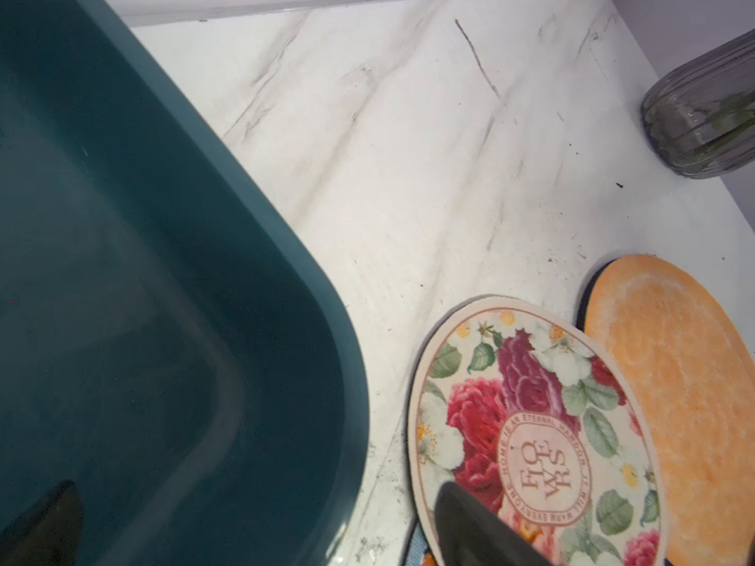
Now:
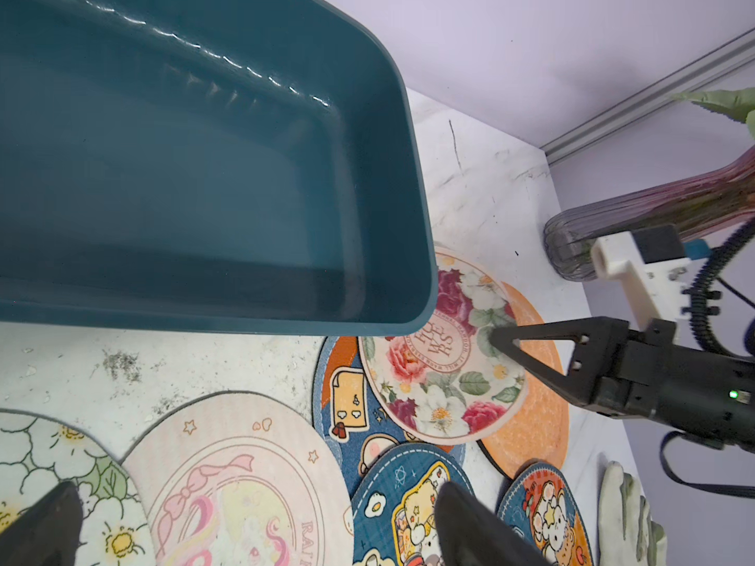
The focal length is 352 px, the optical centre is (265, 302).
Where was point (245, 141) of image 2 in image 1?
[108, 332]
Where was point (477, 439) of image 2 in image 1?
out of view
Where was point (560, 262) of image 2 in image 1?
[680, 157]
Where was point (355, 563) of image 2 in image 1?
out of view
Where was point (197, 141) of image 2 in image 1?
[2, 411]
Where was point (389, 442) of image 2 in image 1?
out of view
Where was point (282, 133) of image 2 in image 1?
[180, 257]
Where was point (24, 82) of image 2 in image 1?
out of view
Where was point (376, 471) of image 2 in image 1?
out of view
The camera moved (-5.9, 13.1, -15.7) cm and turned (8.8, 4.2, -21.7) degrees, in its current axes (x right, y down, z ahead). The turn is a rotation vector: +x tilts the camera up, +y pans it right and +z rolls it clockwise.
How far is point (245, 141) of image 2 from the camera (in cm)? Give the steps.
Match in image 1: (108, 332)
Lens distortion: small, but non-square pixels can throw off triangulation
Estimated depth ≈ 29.0 cm
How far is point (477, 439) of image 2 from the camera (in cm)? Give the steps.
Match in image 1: out of view, so can't triangulate
Estimated depth ≈ 34.4 cm
